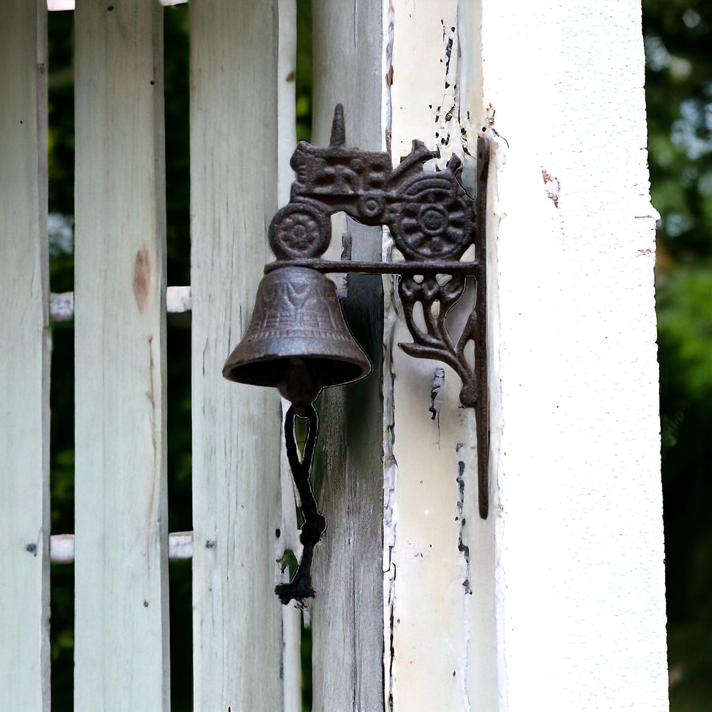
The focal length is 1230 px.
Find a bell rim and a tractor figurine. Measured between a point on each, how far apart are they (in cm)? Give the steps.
Bell rim: pixel (286, 357), depth: about 69.5 cm
Tractor figurine: pixel (373, 201), depth: about 70.1 cm
Difference in the image plane: about 10.2 cm
Depth difference = 70.1 - 69.5 = 0.6 cm
Total distance = sqrt(difference in the image plane^2 + depth difference^2) = sqrt(10.2^2 + 0.6^2) = 10.2 cm
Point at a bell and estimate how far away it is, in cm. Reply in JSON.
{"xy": [297, 338], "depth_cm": 68.0}
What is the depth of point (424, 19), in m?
0.744
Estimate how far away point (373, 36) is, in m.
0.758
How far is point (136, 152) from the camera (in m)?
0.858
